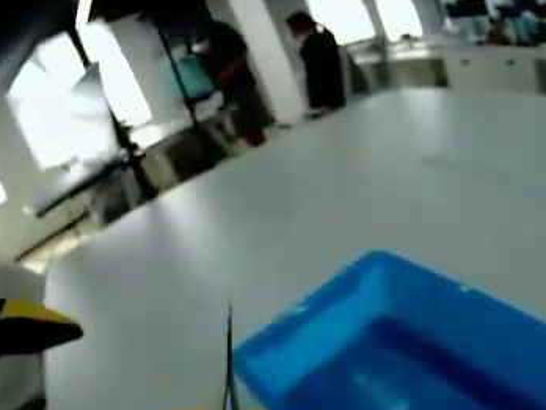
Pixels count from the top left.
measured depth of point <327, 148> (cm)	66
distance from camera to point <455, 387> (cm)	16
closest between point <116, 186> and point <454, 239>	point <454, 239>
